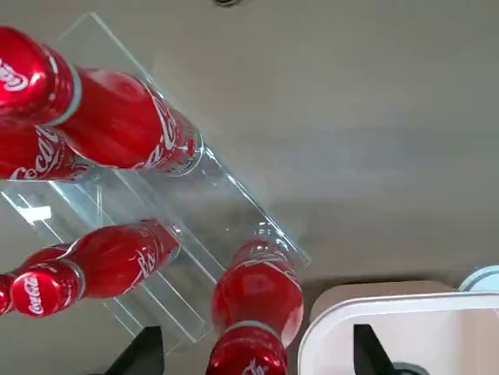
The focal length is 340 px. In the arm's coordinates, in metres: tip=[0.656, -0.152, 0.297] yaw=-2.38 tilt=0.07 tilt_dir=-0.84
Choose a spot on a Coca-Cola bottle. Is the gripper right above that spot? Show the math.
Coca-Cola bottle: pixel (252, 330)
Where the gripper would land: (260, 328)
Gap right in the image ≈ -0.001 m
Gap up in the image ≈ 0.012 m
Image right, in the arm's axes = (cos(yaw), sin(yaw)) = (cos(-2.38), sin(-2.38)) = (-0.724, -0.690)
Image up, in the arm's axes = (-sin(yaw), cos(yaw)) = (0.690, -0.724)
Move = gap right × image right + gap up × image up = -0.001 × (-0.724, -0.690) + 0.012 × (0.690, -0.724) = (0.009, -0.008) m
Goal = tip + move = (0.656, -0.152) + (0.009, -0.008) = (0.665, -0.160) m
Distance to move = √(0.009² + (-0.008)²) = 0.012 m
Lined up (within 0.02 m)? 0.012 < 0.02, so yes
